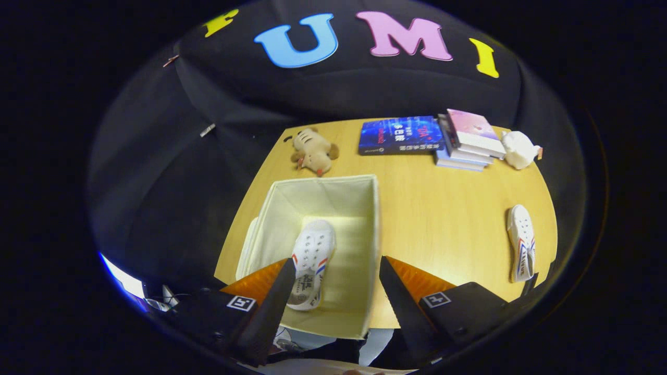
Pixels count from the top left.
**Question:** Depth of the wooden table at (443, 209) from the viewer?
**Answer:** Measured from the camera, the wooden table at (443, 209) is 14.6 inches away.

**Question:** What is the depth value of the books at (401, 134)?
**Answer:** In this image, the depth of the books at (401, 134) is roughly 19.3 inches.

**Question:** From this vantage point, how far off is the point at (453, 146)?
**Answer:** The point at (453, 146) sits 15.7 inches from the camera.

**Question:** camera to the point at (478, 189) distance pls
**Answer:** From where the picture was taken, the point at (478, 189) is about 14.4 inches away.

